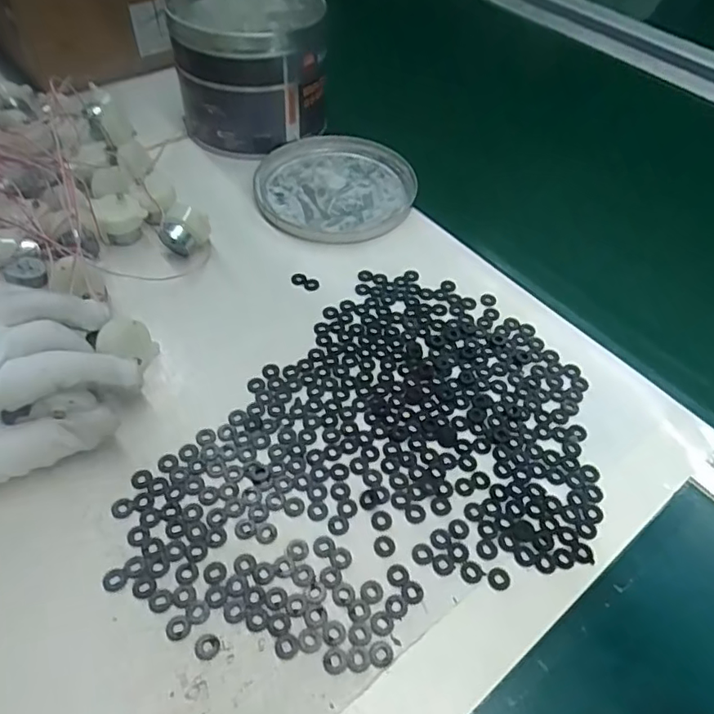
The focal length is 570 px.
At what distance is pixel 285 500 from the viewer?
0.976 ft

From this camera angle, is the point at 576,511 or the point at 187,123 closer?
the point at 576,511

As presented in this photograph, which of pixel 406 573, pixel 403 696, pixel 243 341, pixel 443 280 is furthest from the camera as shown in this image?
pixel 443 280

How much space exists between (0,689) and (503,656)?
21.6 cm

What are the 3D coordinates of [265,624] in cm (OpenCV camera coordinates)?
(-4.2, 12.2, 25.9)

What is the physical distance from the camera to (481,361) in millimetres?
363

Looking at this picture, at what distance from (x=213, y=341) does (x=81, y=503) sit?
0.127m

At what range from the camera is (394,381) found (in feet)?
1.154

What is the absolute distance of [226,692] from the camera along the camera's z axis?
24.0cm

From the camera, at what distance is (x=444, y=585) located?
0.901ft

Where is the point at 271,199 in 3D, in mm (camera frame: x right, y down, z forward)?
(-69, -128, 459)

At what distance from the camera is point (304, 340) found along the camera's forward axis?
36.5 cm

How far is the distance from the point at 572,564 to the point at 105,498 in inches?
9.44

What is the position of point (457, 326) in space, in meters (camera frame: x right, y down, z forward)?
(0.068, -0.021, 0.381)

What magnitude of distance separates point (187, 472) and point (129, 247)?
0.198m

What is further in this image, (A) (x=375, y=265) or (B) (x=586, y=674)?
(A) (x=375, y=265)

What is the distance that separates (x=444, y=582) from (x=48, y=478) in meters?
0.209

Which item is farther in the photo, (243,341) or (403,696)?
(243,341)

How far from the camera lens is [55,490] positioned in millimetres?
292

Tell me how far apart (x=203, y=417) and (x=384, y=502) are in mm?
114

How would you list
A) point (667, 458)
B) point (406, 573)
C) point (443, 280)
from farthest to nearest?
point (443, 280)
point (667, 458)
point (406, 573)

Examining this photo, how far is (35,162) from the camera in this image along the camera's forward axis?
1.294ft

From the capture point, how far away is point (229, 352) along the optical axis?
36.2 centimetres
